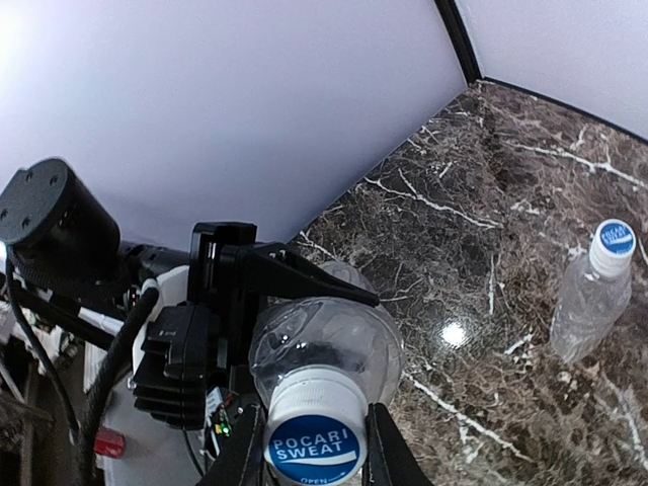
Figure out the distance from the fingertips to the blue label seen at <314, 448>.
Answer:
1.4 centimeters.
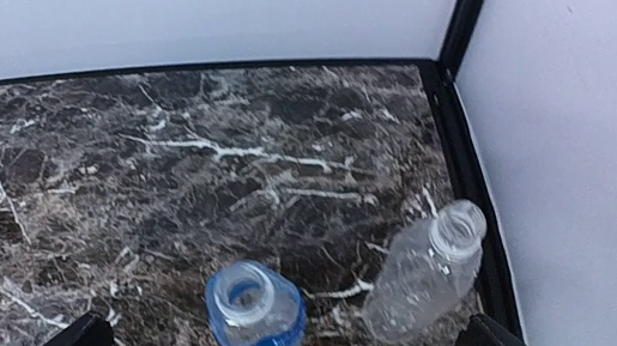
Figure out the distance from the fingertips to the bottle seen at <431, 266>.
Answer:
17.2 centimeters.
